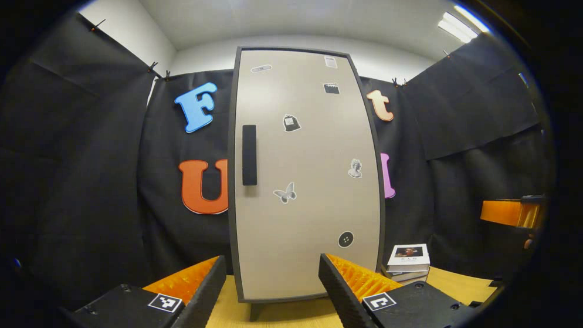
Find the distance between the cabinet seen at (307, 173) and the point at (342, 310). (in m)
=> 0.337 m
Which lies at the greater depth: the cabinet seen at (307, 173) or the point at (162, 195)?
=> the point at (162, 195)
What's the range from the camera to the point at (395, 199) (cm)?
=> 94.6 cm
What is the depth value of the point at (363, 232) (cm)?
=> 39.5 cm
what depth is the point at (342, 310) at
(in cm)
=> 7.2 cm
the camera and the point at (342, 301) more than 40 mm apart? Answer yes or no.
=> yes
